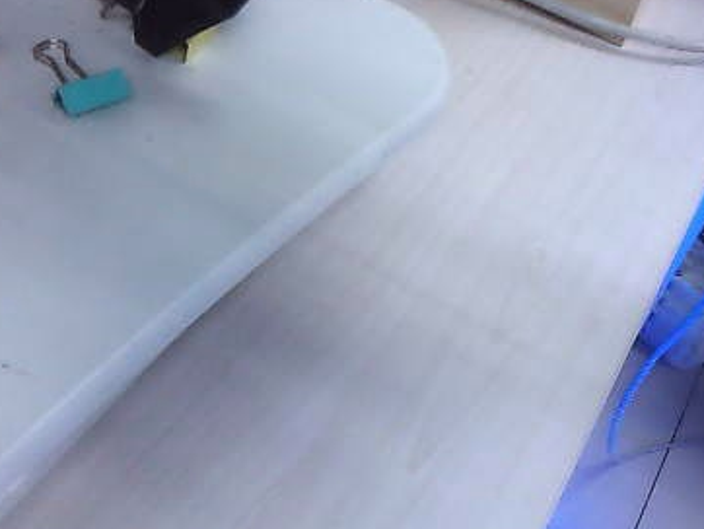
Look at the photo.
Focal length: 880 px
The z-distance from the camera to point (x=668, y=222) is forty-five centimetres.
The z-distance from the camera to point (x=599, y=312) is forty-one centimetres.
The z-distance from the camera to point (x=421, y=51) is forty-two centimetres.
The z-distance from the camera to point (x=514, y=125) is forty-eight centimetres.
The z-distance from the camera to point (x=547, y=253) is forty-three centimetres.
The z-distance from the camera to point (x=485, y=323) is forty centimetres.
Measured in 3D, the distance from point (x=421, y=51) to point (x=668, y=222) is sixteen centimetres.
